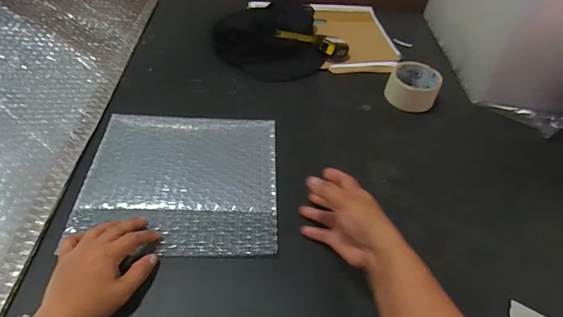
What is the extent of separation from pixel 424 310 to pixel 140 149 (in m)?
0.408

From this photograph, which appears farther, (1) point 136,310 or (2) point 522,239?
(2) point 522,239

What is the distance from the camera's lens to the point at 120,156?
499mm

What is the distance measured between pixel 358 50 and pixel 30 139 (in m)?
0.602

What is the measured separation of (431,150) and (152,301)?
447mm

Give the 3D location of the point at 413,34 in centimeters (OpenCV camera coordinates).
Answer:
(31.0, -29.1, 83.8)

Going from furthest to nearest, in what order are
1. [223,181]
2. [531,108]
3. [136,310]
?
[531,108], [223,181], [136,310]

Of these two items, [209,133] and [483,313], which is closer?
[483,313]

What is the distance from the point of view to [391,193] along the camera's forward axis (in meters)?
0.513

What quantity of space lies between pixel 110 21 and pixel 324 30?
0.441 metres

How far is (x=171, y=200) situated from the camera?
459 millimetres

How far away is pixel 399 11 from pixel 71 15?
75.1cm

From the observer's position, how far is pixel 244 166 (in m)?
0.507

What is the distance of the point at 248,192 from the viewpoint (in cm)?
47.7

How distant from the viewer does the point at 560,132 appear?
1.926 feet

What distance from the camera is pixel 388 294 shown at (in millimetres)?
328

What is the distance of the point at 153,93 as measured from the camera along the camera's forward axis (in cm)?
62.4

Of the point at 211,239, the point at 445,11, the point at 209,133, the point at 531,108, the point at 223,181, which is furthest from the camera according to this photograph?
the point at 445,11

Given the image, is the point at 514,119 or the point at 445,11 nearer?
the point at 514,119

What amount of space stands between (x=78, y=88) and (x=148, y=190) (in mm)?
249

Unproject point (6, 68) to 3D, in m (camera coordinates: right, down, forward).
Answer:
(-0.420, -0.138, 0.546)

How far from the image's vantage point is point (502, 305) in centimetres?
40.8

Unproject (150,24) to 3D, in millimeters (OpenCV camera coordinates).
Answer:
(-280, -286, 762)
